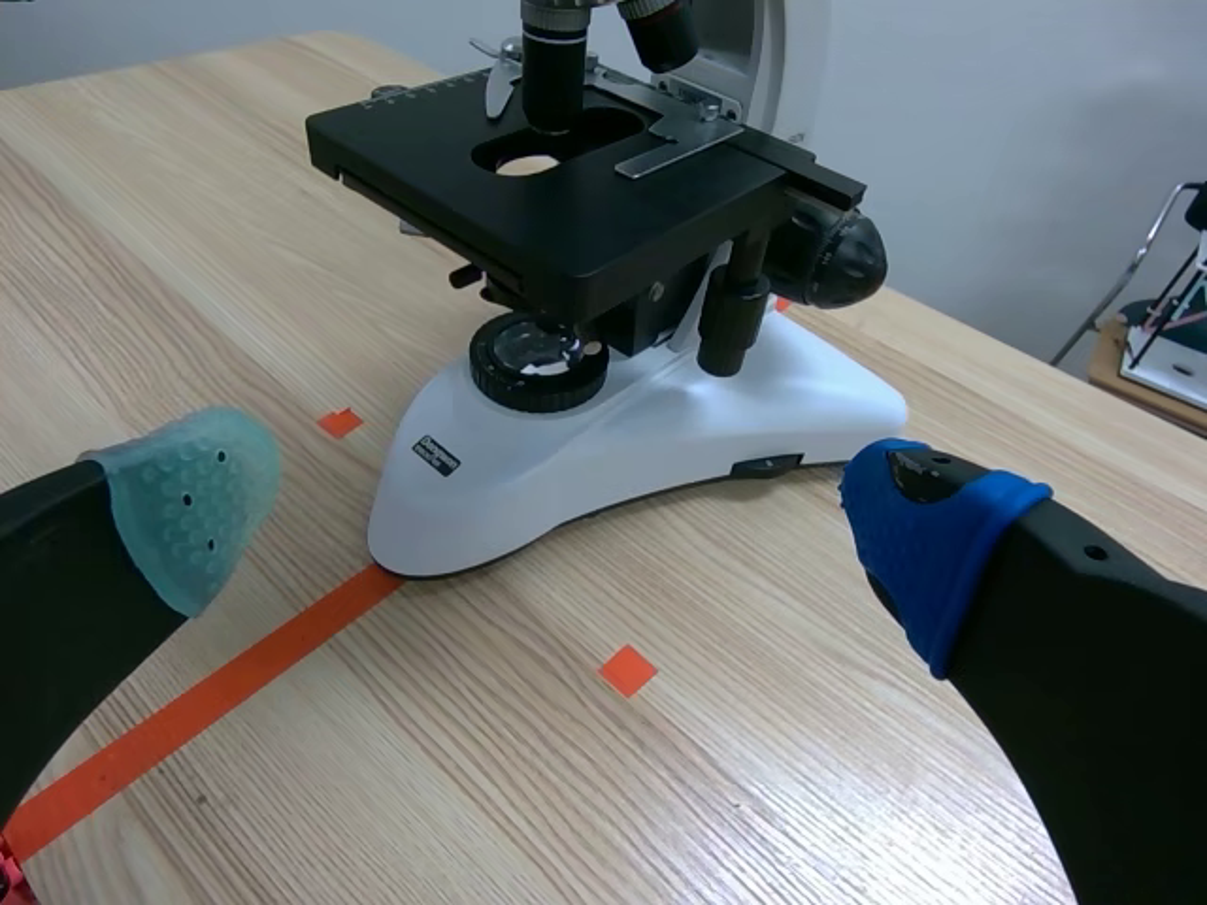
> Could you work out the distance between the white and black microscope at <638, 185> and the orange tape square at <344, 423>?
24.3 centimetres
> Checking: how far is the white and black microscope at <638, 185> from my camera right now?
25.6 centimetres
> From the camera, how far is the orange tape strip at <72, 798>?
27.1 centimetres
